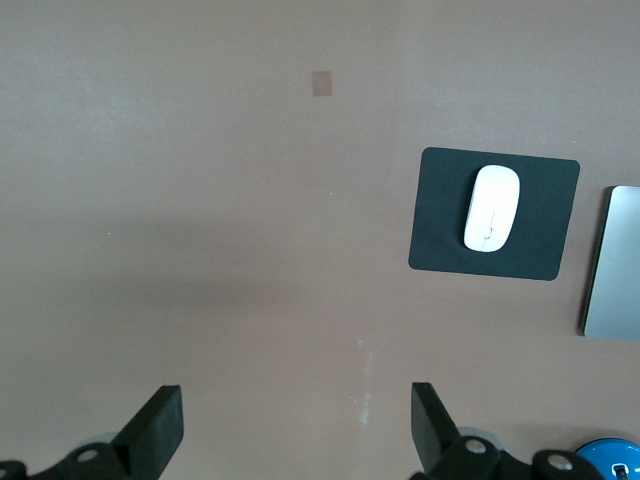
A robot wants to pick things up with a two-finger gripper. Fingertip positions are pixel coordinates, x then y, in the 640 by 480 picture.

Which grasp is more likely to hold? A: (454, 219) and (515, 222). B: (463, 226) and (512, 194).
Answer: A

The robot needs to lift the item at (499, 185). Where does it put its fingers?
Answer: [[457, 201], [518, 214]]

